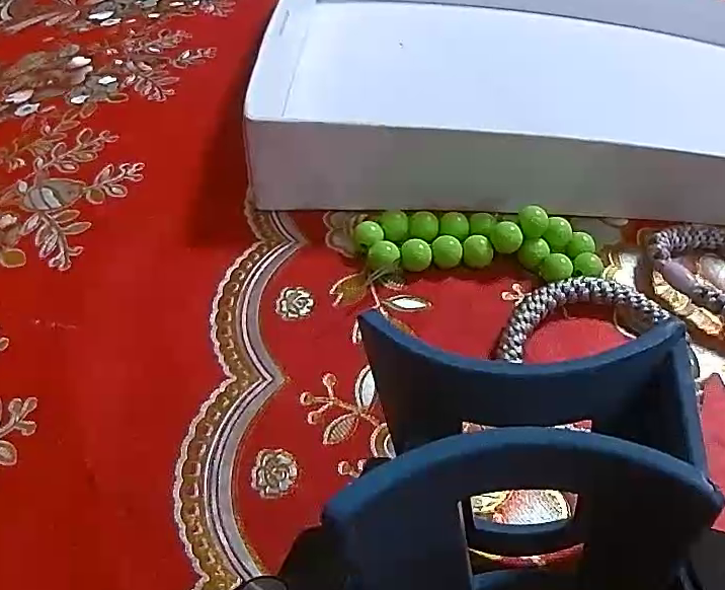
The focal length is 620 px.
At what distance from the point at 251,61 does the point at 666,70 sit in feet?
0.716

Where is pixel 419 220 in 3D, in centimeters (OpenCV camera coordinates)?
(1.7, -2.2, 18.6)

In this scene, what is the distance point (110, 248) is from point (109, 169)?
0.153 ft

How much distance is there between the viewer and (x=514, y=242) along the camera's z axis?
0.176m

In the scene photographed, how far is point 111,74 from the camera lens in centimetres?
27.9

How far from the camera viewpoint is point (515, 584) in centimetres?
10.9

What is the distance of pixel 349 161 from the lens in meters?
0.186

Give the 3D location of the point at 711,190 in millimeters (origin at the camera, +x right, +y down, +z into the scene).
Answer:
(117, -38, 188)

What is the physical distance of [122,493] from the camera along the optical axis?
133mm

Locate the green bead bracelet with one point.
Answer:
[480, 243]

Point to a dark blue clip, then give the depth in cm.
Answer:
(526, 439), 7.0 cm

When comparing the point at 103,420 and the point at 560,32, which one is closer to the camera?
the point at 103,420

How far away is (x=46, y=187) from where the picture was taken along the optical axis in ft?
0.708

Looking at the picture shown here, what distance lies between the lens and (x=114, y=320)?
0.556ft

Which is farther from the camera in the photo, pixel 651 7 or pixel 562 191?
pixel 651 7

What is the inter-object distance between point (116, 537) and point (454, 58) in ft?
0.822

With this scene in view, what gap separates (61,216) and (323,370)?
119 millimetres

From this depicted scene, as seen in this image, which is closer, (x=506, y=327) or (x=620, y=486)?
(x=620, y=486)

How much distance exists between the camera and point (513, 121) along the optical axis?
244 millimetres
